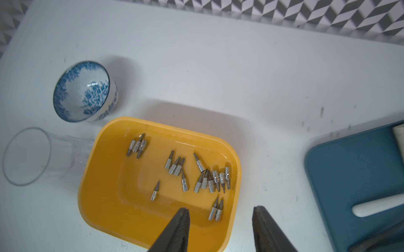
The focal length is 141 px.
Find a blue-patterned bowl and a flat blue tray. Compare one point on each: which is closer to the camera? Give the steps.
Blue-patterned bowl: pixel (84, 91), depth ≈ 30.6 cm
Flat blue tray: pixel (349, 174), depth ≈ 24.3 cm
Depths: 24.3 < 30.6
Closer: flat blue tray
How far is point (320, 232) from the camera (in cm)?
23.4
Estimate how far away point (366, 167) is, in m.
0.242
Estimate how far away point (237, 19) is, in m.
0.334
